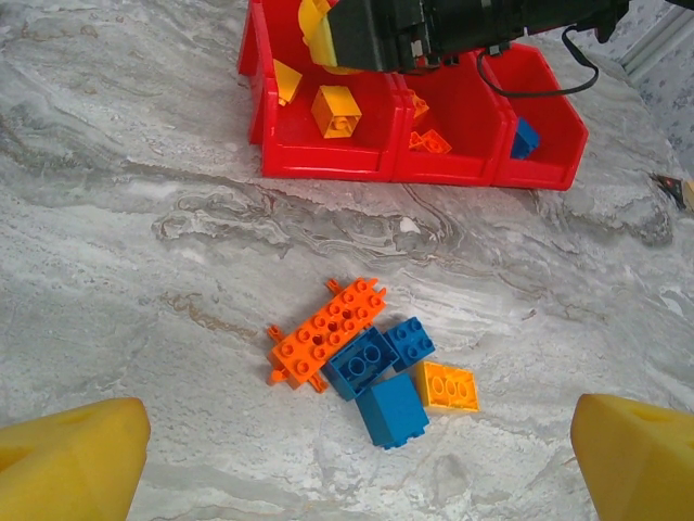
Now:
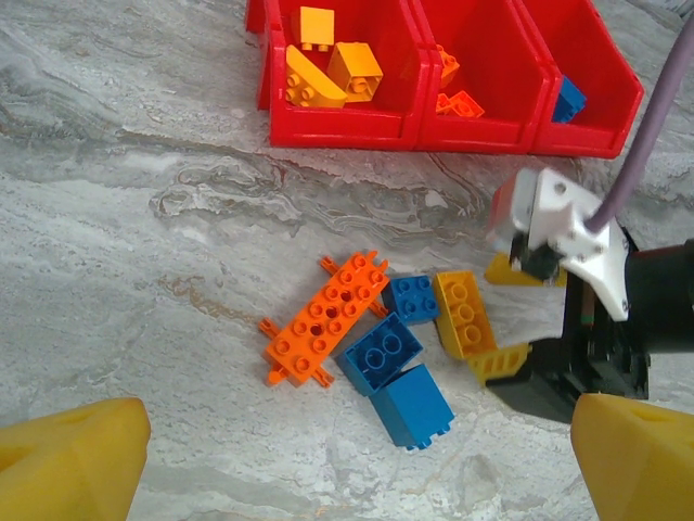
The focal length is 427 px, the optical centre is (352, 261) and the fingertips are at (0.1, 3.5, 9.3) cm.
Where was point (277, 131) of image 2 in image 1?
[268, 164]
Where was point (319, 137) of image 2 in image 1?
[305, 169]
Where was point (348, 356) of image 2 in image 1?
[333, 364]
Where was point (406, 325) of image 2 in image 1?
[384, 337]
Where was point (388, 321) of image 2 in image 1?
[368, 333]
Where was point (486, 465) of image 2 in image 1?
[457, 463]
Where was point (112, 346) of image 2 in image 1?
[118, 356]
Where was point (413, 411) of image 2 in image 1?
[395, 413]
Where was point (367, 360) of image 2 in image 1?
[350, 368]
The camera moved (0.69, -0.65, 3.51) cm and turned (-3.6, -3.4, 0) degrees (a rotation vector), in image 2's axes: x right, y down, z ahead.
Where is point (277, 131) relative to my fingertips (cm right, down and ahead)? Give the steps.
Same point in image 1: (268, 164)
Lens distortion: small
Corrected for the turn = (268, 164) rotated by (3.6, 3.4, 0) degrees = (293, 136)
Parallax in x = 293 − 277 = 16 px
Pixels from centre = 293 − 352 = -59 px
Depth = (focal length × move right − pixels from centre × move ahead) ÷ parallax = (427 × 0.69 − (-59) × 3.51) ÷ 16 = (294.63 − (-207.09)) ÷ 16 = 501.72 ÷ 16 = 31.4 cm
Right of the camera = (x − centre x) × depth ÷ focal length = (277 − 352) × 31.4 ÷ 427 = -5.5 cm
Down from the camera = (y − centre y) × depth ÷ focal length = (131 − 261) × 31.4 ÷ 427 = -9.6 cm
Offset = (right, down, depth) − fingertips = (-5.5, -9.6, 31.4) − (0.1, 3.5, 9.3) = (-5.6, -13.1, 22.1) cm
Between the fingers? no
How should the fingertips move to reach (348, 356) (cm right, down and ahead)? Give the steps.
Same point in image 1: (333, 364)
Lens distortion: small
Corrected for the turn = (333, 364) rotated by (3.6, 3.4, 0) degrees = (358, 336)
Parallax in y = 336 − 356 = -20 px
Pixels from centre = 336 − 261 = 75 px
Depth = (focal length × move down − pixels from centre × move ahead) ÷ parallax = (427 × (-0.65) − 75 × 3.51) ÷ (-20) = (-277.55 − 263.25) ÷ (-20) = -540.8 ÷ (-20) = 27.0 cm
Right of the camera = (x − centre x) × depth ÷ focal length = (348 − 352) × 27.0 ÷ 427 = -0.3 cm
Down from the camera = (y − centre y) × depth ÷ focal length = (356 − 261) × 27.0 ÷ 427 = 6.0 cm
Offset = (right, down, depth) − fingertips = (-0.3, 6.0, 27.0) − (0.1, 3.5, 9.3) = (-0.4, 2.5, 17.7) cm
Between the fingers? no
